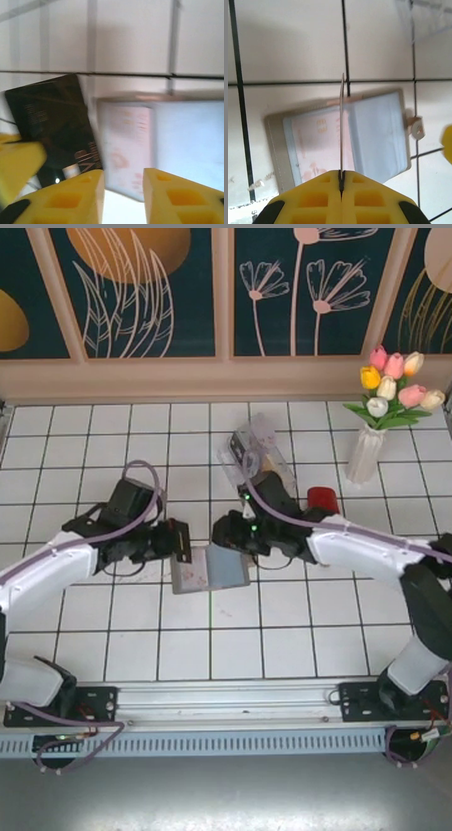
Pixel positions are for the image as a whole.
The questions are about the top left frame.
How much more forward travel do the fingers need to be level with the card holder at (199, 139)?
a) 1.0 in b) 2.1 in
b) 2.1 in
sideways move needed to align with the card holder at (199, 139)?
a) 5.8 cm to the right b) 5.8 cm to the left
a) 5.8 cm to the right
